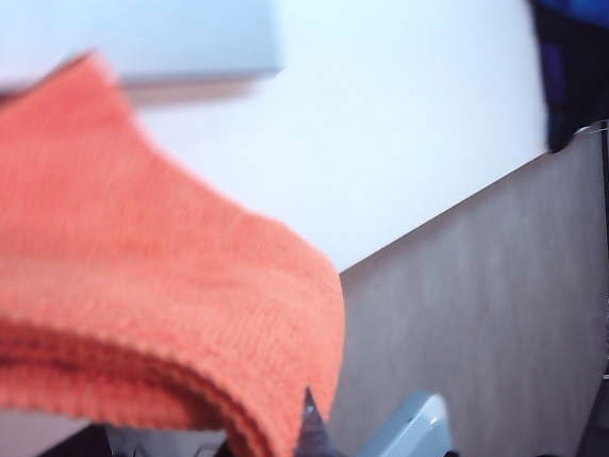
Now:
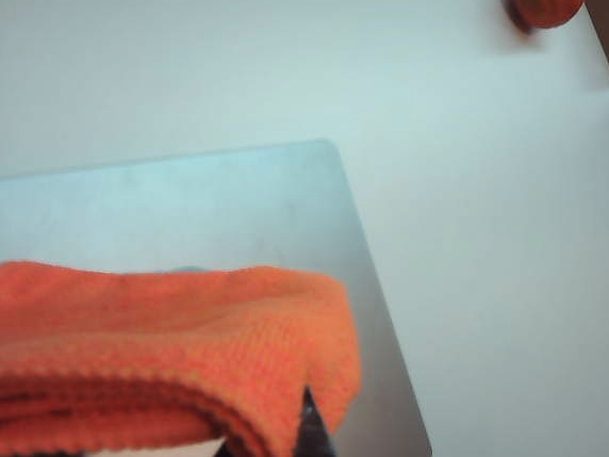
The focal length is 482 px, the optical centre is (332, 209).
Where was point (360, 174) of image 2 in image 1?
out of view
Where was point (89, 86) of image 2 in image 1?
out of view
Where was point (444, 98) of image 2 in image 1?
out of view
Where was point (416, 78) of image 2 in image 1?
out of view
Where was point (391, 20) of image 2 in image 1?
out of view
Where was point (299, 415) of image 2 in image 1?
on the gripper
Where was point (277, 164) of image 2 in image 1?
out of view
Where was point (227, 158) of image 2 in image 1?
out of view
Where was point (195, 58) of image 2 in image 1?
out of view
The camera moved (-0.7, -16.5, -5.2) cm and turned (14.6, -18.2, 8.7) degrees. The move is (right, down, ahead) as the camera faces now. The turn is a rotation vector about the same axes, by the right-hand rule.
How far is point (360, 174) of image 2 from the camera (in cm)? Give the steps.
Same point in image 1: out of view, so can't triangulate
Depth by eye: about 39.3 cm
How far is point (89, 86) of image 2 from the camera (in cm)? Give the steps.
Same point in image 1: out of view, so can't triangulate
Depth by eye: about 29.8 cm
